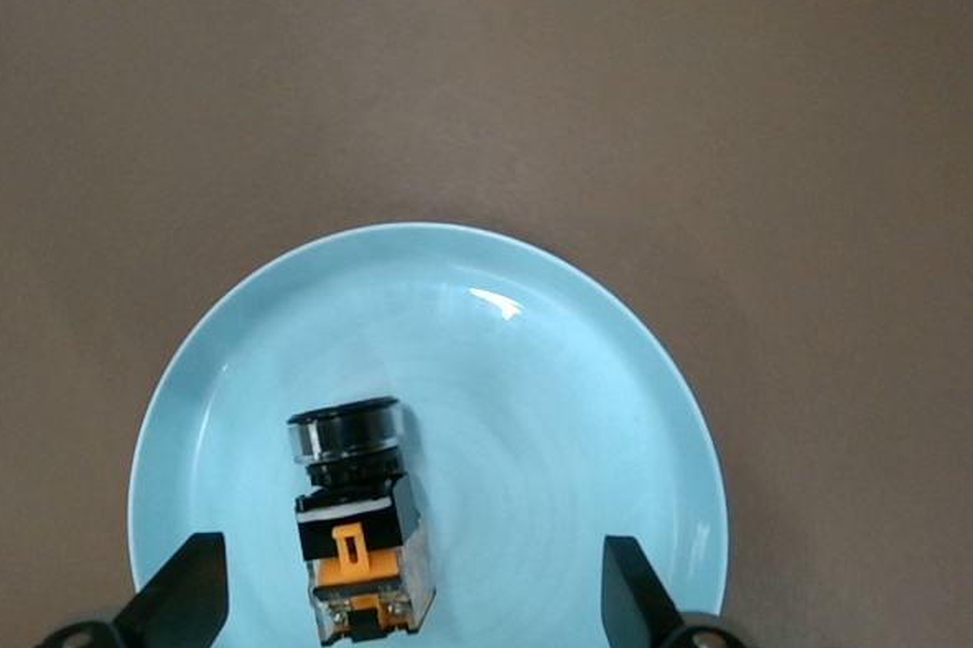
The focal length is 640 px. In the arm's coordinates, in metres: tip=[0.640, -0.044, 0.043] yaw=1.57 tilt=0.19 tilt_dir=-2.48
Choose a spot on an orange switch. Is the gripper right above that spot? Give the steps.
Orange switch: at (353, 527)
Where the gripper would land: (439, 527)
Gap right in the image ≈ -0.020 m
Gap up in the image ≈ 0.008 m
Image right, in the arm's axes = (cos(yaw), sin(yaw)) = (cos(1.57), sin(1.57)) = (0.001, 1.000)
Image up, in the arm's axes = (-sin(yaw), cos(yaw)) = (-1.000, 0.001)
Move = gap right × image right + gap up × image up = -0.020 × (0.001, 1.000) + 0.008 × (-1.000, 0.001) = (-0.008, -0.020) m
New position = tip + move = (0.640, -0.044) + (-0.008, -0.020) = (0.632, -0.064) m
Length of the move = √((-0.008)² + (-0.020)²) = 0.022 m
Lined up (within 0.02 m)? 0.022 ≥ 0.02, so no
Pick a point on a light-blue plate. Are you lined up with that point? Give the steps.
Light-blue plate: at (581, 420)
Where the gripper would land: (439, 527)
Gap right in the image ≈ 0.047 m
Gap up in the image ≈ 0.035 m
Image right, in the arm's axes = (cos(yaw), sin(yaw)) = (cos(1.57), sin(1.57)) = (0.001, 1.000)
Image up, in the arm's axes = (-sin(yaw), cos(yaw)) = (-1.000, 0.001)
Move = gap right × image right + gap up × image up = 0.047 × (0.001, 1.000) + 0.035 × (-1.000, 0.001) = (-0.035, 0.047) m
New position = tip + move = (0.640, -0.044) + (-0.035, 0.047) = (0.605, 0.003) m
Length of the move = √((-0.035)² + 0.047²) = 0.059 m
Lined up (within 0.02 m)? 0.059 ≥ 0.02, so no
